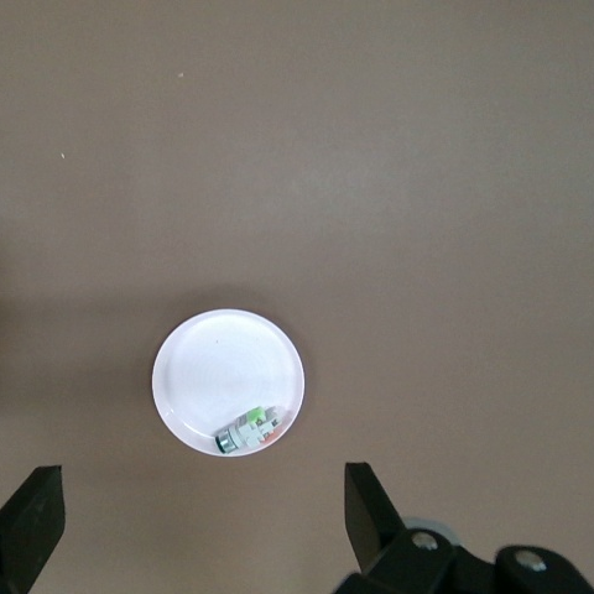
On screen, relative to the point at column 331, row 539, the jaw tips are higher.
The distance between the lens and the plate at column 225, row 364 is 0.593 metres.
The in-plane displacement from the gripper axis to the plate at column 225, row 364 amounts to 0.003 metres right and 0.071 metres down.
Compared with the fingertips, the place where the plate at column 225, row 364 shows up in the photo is higher.
